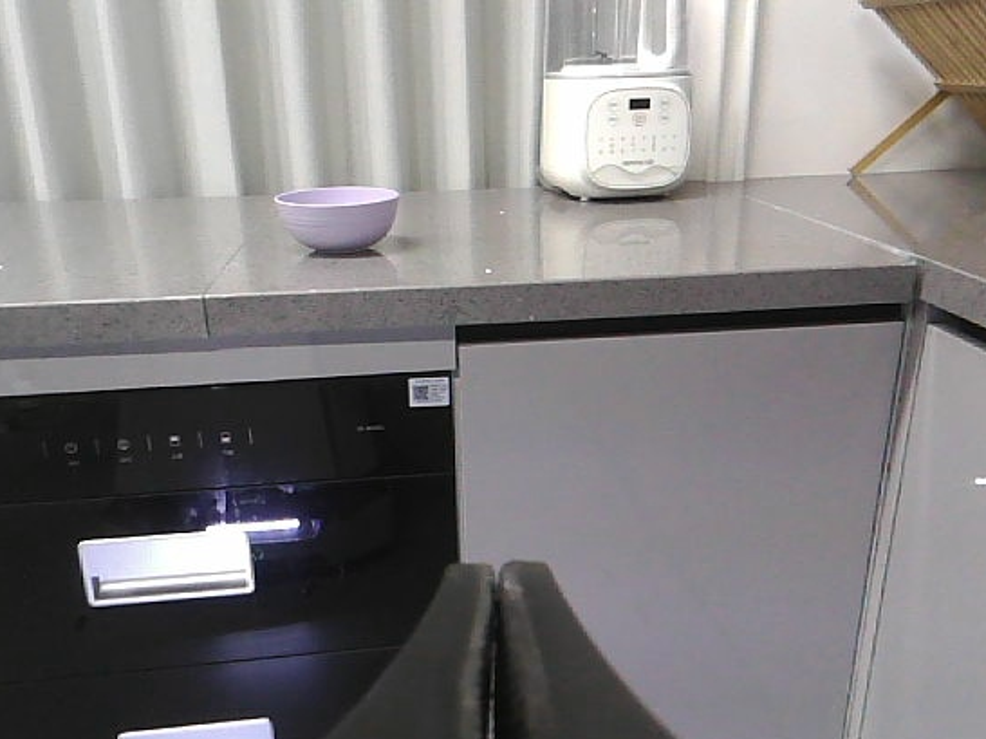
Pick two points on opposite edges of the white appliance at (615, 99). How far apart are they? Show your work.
True span ≈ 19.6 cm
Edge pixels: (542, 99), (690, 99)
Apparent span = 690 - 542 = 148 px
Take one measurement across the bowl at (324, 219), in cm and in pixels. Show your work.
True span ≈ 11.5 cm
Edge pixels: (282, 219), (392, 219)
Apparent span = 392 - 282 = 110 px
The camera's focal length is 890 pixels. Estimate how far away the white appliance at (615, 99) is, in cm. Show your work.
Depth = focal length * true span / apparent span = 890 * 19.6 / 148 = 117.9 cm
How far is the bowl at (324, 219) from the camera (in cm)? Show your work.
Depth = focal length * true span / apparent span = 890 * 11.5 / 110 = 93.0 cm
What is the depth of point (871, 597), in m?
1.027
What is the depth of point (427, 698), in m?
0.065
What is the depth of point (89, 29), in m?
1.316
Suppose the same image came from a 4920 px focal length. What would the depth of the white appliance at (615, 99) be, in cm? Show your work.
Depth = focal length * true span / apparent span = 4920 * 19.6 / 148 = 651.6 cm
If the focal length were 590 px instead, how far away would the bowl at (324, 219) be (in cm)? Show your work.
Depth = focal length * true span / apparent span = 590 * 11.5 / 110 = 61.7 cm
